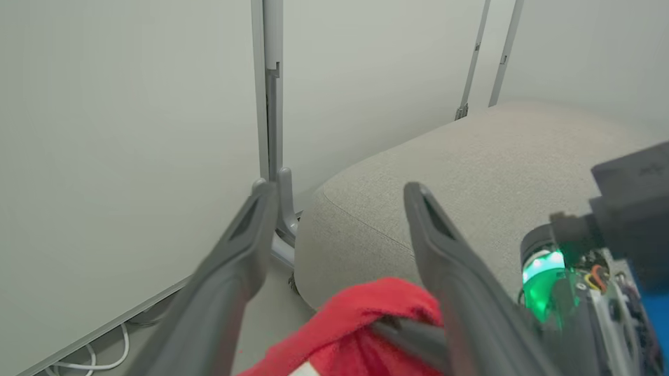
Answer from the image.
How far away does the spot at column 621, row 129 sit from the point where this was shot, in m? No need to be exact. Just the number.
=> 0.86
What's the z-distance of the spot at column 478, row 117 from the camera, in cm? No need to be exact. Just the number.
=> 91
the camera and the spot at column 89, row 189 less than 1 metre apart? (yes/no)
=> yes
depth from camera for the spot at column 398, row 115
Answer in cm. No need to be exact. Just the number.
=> 117
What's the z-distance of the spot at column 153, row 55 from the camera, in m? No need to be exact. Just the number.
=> 0.53
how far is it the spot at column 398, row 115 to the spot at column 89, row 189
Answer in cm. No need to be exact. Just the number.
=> 91
